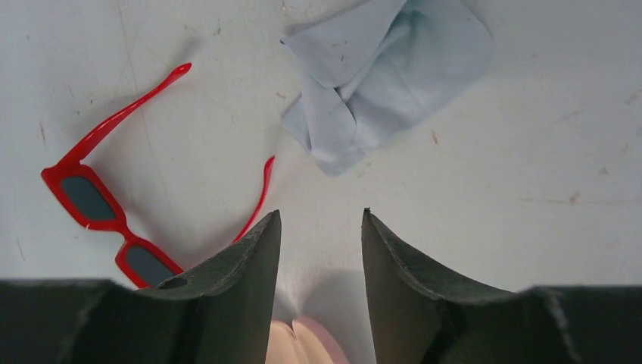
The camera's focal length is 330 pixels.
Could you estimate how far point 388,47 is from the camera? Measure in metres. Close to 0.197 m.
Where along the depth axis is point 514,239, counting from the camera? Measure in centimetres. Looks like 20.7 cm.
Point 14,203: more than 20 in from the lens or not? No
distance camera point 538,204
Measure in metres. I'd say 0.198 m.
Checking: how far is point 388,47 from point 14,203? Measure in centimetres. Approximately 38.2 cm.
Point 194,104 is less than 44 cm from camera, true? Yes
